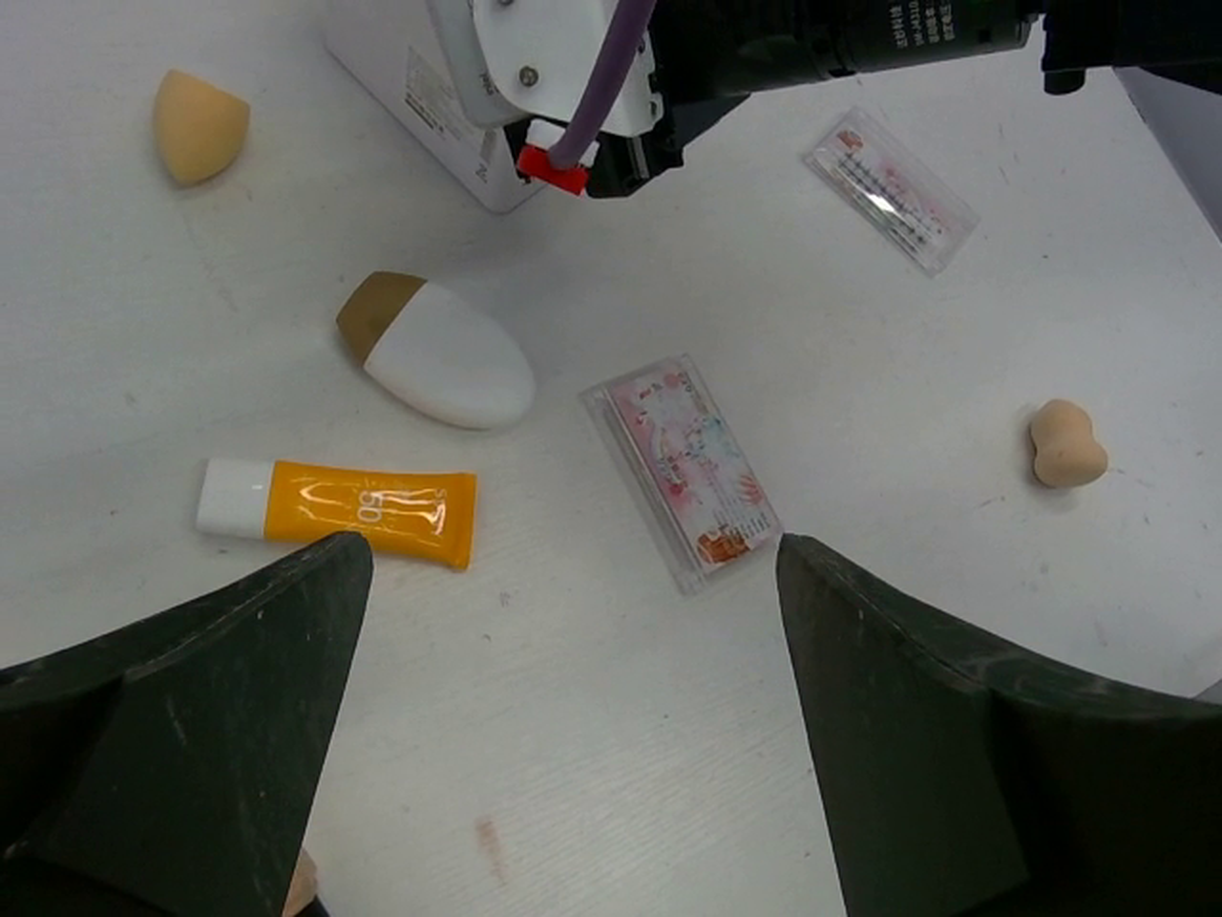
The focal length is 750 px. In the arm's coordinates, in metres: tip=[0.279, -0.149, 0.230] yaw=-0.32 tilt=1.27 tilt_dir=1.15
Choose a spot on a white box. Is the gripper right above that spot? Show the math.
White box: pixel (384, 39)
Spot straight below the gripper: (444, 663)
Error right in the image ~ -0.060 m
Error up in the image ~ 0.290 m
Image right, in the arm's axes = (cos(yaw), sin(yaw)) = (cos(-0.32), sin(-0.32)) = (0.949, -0.315)
Image up, in the arm's axes = (-sin(yaw), cos(yaw)) = (0.315, 0.949)
Move = error right * image right + error up * image up = -0.060 * (0.949, -0.315) + 0.290 * (0.315, 0.949) = (0.034, 0.294) m
Goal = tip + move = (0.279, -0.149) + (0.034, 0.294) = (0.313, 0.145) m
Distance to move = sqrt(0.034**2 + 0.294**2) = 0.296 m
Lined up (within 0.02 m)? 0.296 >= 0.02, so no
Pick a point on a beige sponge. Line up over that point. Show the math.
Beige sponge: pixel (201, 123)
Spot straight below the gripper: (444, 663)
Error right in the image ~ -0.138 m
Error up in the image ~ 0.240 m
Image right, in the arm's axes = (cos(yaw), sin(yaw)) = (cos(-0.32), sin(-0.32)) = (0.949, -0.315)
Image up, in the arm's axes = (-sin(yaw), cos(yaw)) = (0.315, 0.949)
Move = error right * image right + error up * image up = -0.138 * (0.949, -0.315) + 0.240 * (0.315, 0.949) = (-0.055, 0.271) m
Goal = tip + move = (0.279, -0.149) + (-0.055, 0.271) = (0.224, 0.122) m
Distance to move = sqrt((-0.055)**2 + 0.271**2) = 0.277 m
Lined up before the move (within 0.02 m)? 0.277 >= 0.02, so no
